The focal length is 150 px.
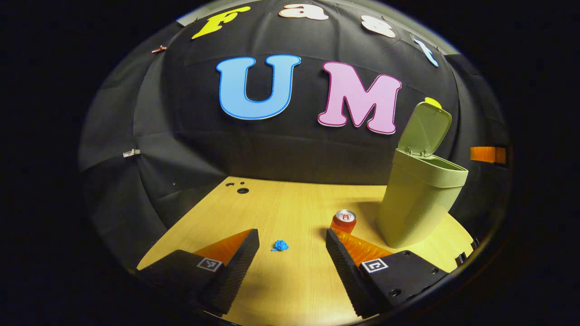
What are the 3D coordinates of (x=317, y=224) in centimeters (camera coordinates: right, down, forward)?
(8.5, 21.2, 43.0)

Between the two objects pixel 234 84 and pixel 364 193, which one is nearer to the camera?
pixel 234 84

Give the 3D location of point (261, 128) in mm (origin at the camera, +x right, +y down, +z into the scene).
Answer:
(-121, -175, 549)

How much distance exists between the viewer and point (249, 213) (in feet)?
1.520

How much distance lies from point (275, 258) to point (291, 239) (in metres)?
0.086

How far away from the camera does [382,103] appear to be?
464 mm

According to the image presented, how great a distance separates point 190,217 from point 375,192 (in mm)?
810

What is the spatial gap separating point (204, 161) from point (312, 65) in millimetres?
695

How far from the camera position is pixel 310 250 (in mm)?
325

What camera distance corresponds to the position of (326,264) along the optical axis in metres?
0.273

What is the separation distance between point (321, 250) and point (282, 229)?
0.460 feet

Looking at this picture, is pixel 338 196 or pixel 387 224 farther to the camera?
pixel 338 196

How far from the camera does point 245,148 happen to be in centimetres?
60.0

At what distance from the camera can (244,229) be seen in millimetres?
385

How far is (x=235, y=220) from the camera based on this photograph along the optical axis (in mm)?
420

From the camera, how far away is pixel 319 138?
0.564 metres

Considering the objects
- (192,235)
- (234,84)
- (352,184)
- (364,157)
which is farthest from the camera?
(352,184)

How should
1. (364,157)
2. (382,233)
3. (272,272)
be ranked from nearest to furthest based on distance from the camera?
(272,272) → (382,233) → (364,157)

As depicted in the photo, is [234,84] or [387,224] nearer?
[387,224]

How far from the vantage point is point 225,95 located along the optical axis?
0.472 m

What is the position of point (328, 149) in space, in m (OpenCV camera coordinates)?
(0.153, -0.083, 0.586)

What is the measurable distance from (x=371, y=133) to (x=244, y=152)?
559 millimetres

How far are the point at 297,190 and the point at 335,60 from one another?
2.156ft
